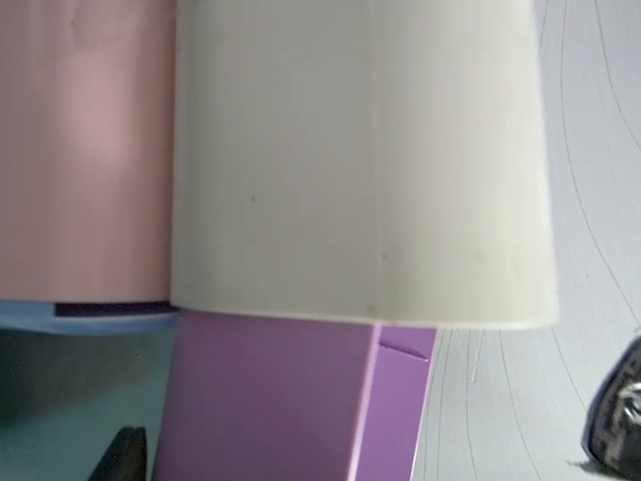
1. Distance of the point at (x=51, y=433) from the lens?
19.3cm
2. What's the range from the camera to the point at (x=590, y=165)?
67.1cm
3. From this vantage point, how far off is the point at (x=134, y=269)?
7.5cm
